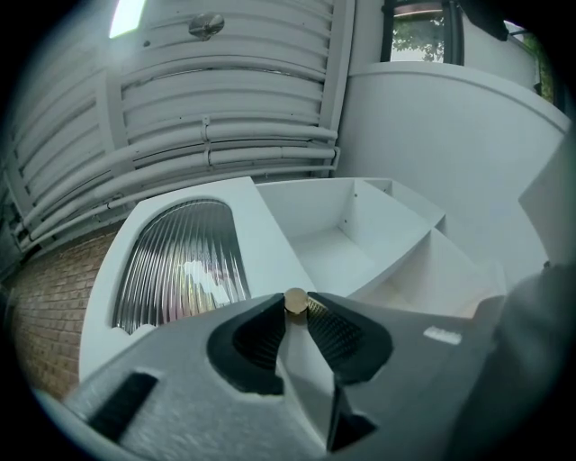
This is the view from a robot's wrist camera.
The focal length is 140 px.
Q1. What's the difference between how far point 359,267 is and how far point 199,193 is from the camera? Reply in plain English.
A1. The extra depth of point 359,267 over point 199,193 is 22.1cm.

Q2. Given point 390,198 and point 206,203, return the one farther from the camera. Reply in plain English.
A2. Checking point 390,198 against point 206,203, the farther from the camera turns out to be point 390,198.

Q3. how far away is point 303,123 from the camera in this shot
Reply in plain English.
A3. Point 303,123 has a depth from the camera of 116.7cm.

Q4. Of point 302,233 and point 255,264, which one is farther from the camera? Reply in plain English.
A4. Looking at point 255,264 and point 302,233, the one further back is point 302,233.

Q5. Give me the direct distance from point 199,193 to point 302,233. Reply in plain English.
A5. In the real scene, point 199,193 and point 302,233 are separated by 39.7cm, point to point.

